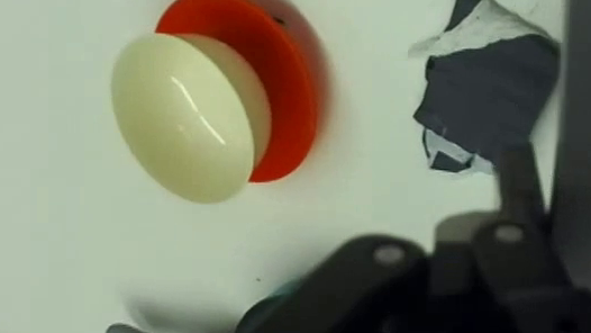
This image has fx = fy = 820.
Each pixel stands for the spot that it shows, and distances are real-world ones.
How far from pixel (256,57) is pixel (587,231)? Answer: approximately 10.2 inches
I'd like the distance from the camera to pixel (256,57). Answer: approximately 15.1 inches
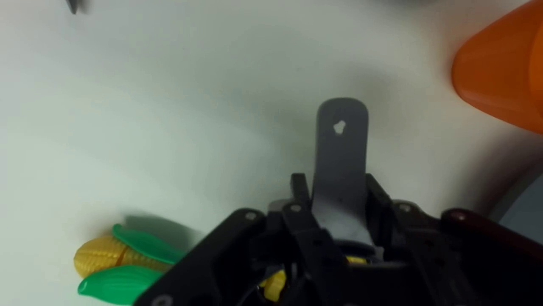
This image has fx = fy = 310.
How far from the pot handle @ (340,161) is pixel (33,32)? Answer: approximately 8.5 inches
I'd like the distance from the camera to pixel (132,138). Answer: approximately 8.7 inches
